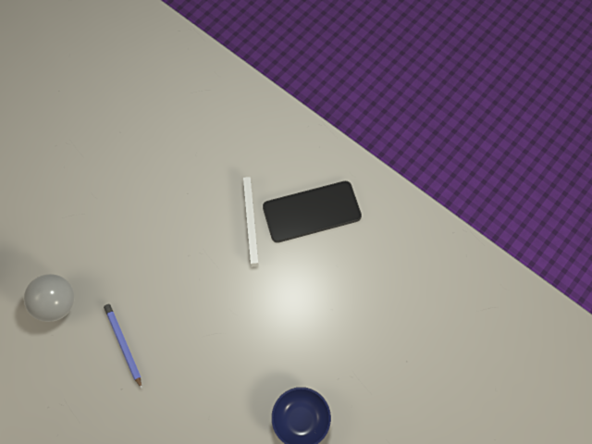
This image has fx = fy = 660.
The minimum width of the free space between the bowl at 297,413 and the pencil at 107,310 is 18 centimeters.
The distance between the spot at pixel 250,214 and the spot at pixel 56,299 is 30 centimeters.
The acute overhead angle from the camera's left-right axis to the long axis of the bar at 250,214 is 84°.
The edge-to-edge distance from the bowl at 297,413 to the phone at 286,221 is 22 centimeters.
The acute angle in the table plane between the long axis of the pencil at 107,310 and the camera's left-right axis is 63°.
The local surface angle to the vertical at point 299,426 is 90°.
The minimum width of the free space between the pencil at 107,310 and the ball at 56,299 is 4 centimeters.
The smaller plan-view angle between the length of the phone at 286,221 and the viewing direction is 71°.
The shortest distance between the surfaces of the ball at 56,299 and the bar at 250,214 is 25 centimeters.
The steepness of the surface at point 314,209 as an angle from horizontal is 0°.
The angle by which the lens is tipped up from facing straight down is 20°.
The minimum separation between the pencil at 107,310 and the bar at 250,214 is 21 centimeters.
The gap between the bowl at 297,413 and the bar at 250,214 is 19 centimeters.
